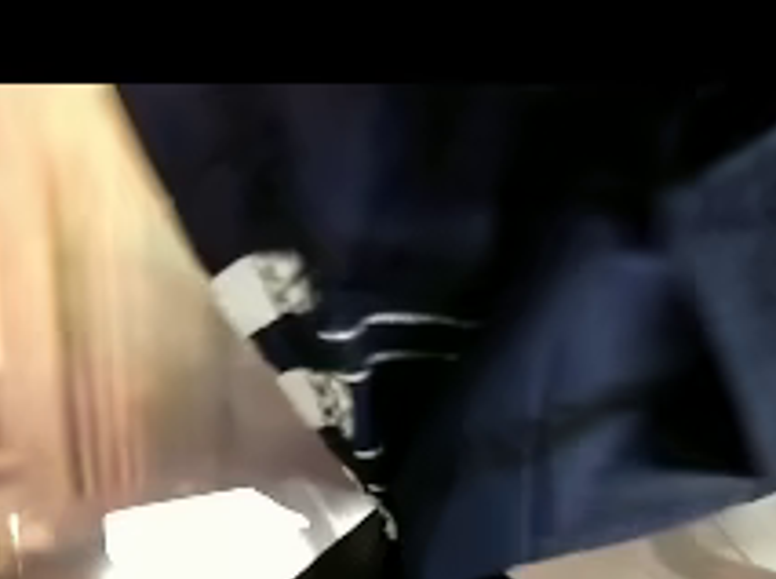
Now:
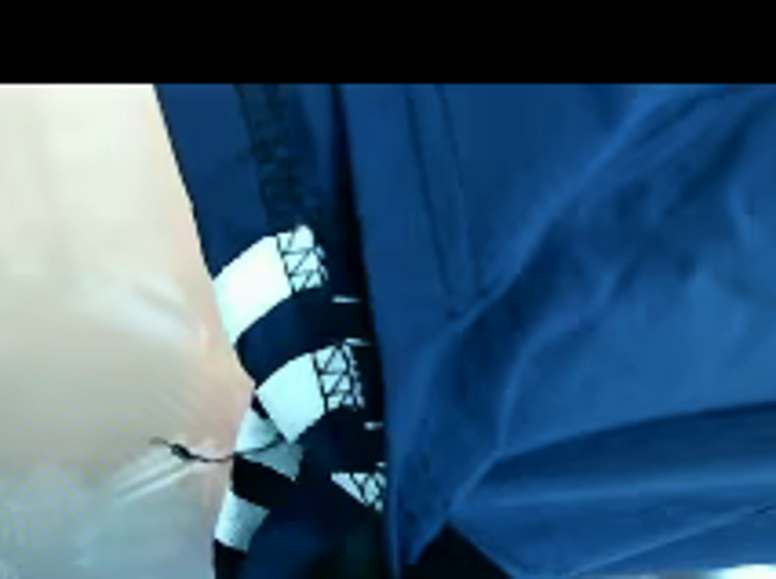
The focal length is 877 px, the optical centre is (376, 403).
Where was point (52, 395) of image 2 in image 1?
[71, 466]
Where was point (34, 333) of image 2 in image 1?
[46, 401]
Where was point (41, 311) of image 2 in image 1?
[53, 377]
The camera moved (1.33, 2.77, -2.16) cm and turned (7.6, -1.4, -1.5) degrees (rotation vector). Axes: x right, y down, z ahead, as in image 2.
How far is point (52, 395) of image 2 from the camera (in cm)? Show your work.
Same point in image 1: (71, 466)
Lens distortion: small
With the camera's turn undone = (71, 466) rotated by (-7.6, 1.4, 1.5) degrees = (87, 576)
Shift in y = 576 - 395 = 181 px
Pixels from centre = 576 - 403 = 173 px
Depth = (focal length × move down - pixels from centre × move ahead) / shift = (877 × 2.77 - 173 × (-2.16)) / 181 = (2429.29 - (-373.68)) / 181 = 2802.97 / 181 = 15.5 cm
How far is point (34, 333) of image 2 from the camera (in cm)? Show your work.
Same point in image 1: (46, 401)
Lens distortion: small
With the camera's turn undone = (46, 401) rotated by (-7.6, 1.4, 1.5) degrees = (66, 509)
Shift in y = 509 - 333 = 176 px
Pixels from centre = 509 - 403 = 106 px
Depth = (focal length × move down - pixels from centre × move ahead) / shift = (877 × 2.77 - 106 × (-2.16)) / 176 = (2429.29 - (-228.96)) / 176 = 2658.25 / 176 = 15.1 cm
